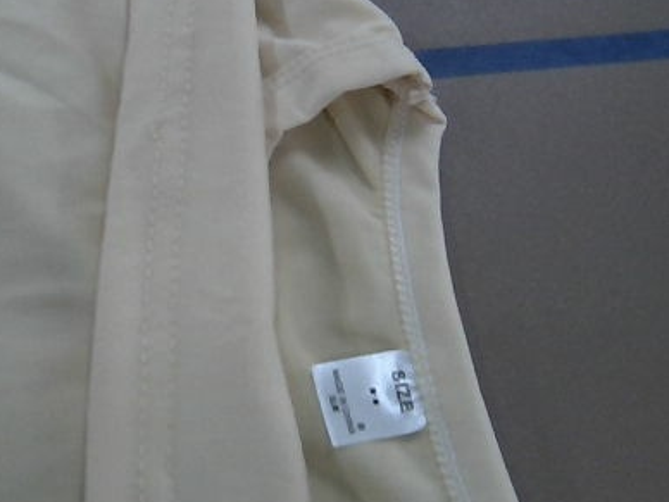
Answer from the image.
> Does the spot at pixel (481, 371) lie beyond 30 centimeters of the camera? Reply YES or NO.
NO
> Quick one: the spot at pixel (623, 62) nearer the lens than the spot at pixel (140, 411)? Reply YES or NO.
NO
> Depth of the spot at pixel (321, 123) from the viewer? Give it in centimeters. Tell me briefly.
The camera sees the spot at pixel (321, 123) at a depth of 22.6 centimeters.
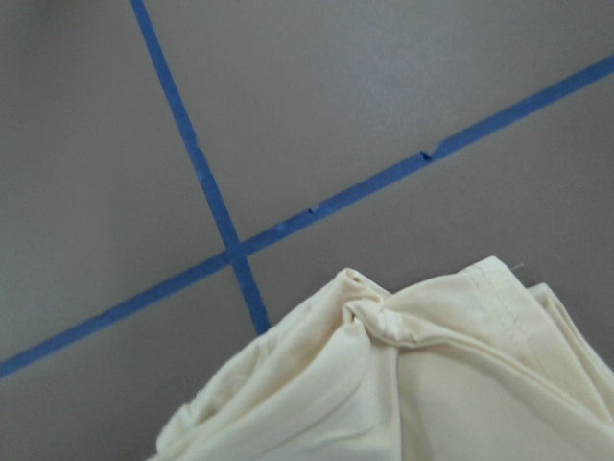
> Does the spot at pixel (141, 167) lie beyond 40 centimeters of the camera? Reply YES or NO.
NO
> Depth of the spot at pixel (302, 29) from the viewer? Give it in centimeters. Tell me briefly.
The camera sees the spot at pixel (302, 29) at a depth of 29.0 centimeters.
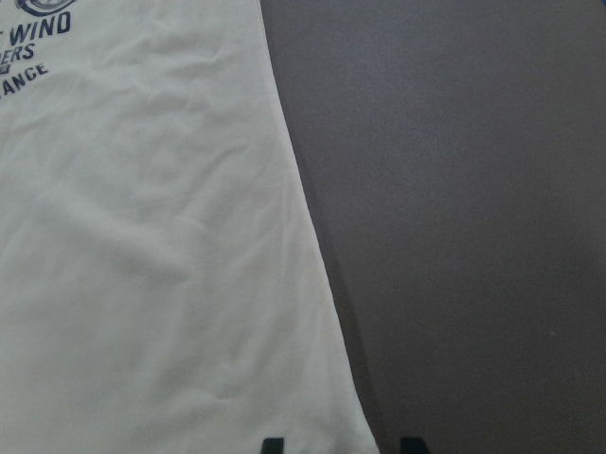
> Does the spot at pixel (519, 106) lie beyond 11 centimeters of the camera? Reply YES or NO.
YES
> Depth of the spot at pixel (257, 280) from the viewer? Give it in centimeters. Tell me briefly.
The camera sees the spot at pixel (257, 280) at a depth of 18.2 centimeters.
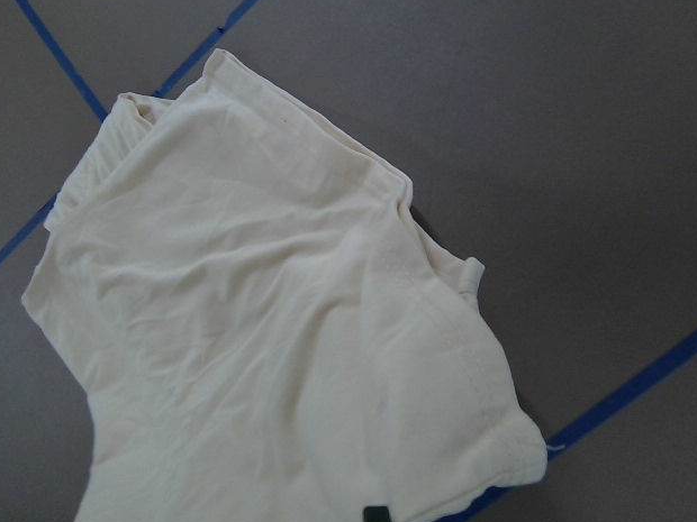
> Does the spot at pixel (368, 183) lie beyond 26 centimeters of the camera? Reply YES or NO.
YES
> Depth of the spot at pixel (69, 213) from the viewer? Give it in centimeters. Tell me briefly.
The camera sees the spot at pixel (69, 213) at a depth of 45.0 centimeters.
